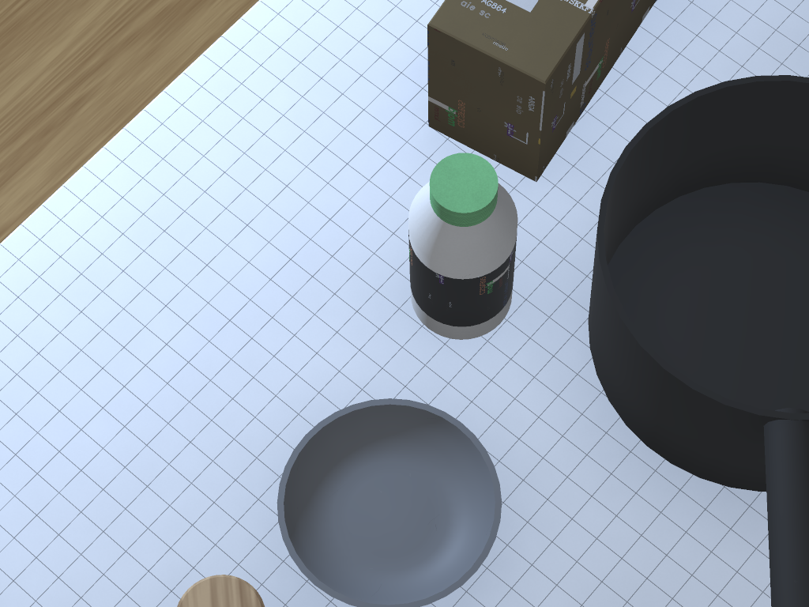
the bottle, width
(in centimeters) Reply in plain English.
About 4.8 cm across.

